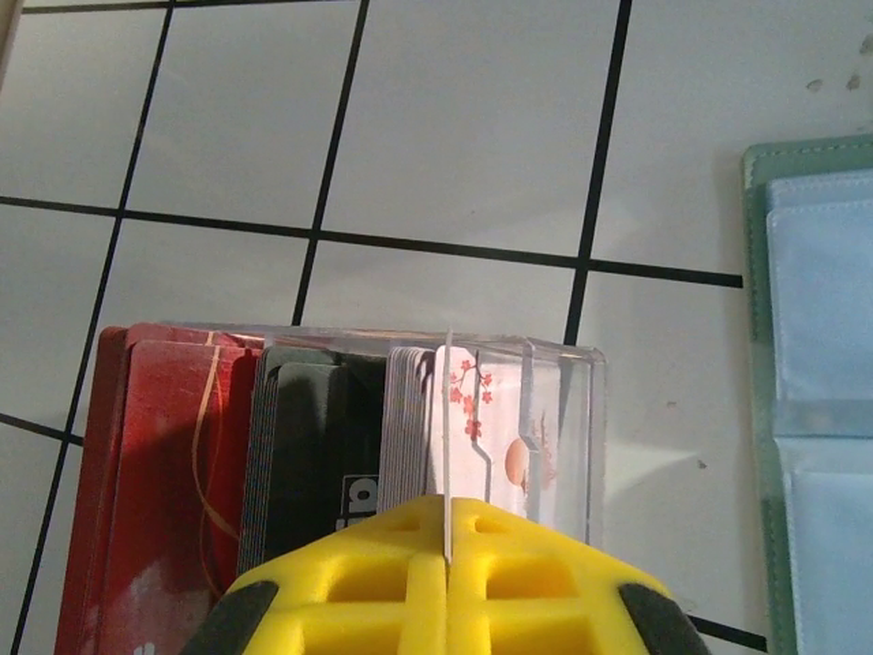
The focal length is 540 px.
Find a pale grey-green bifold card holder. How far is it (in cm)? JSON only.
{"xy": [813, 410], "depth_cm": 14.3}
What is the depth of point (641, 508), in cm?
16.0
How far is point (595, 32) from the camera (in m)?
0.18
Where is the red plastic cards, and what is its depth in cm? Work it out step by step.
Position in the image: (150, 464)
Endpoints: (78, 485), (241, 509)
Size in pixels = √((241 - 78)² + (509 - 485)²) = 165 px
Real size ≈ 3.8 cm
Distance from the camera = focal length × real size / size in pixels = 540 × 3.8 / 165 = 12.4 cm
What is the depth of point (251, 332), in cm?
14.3
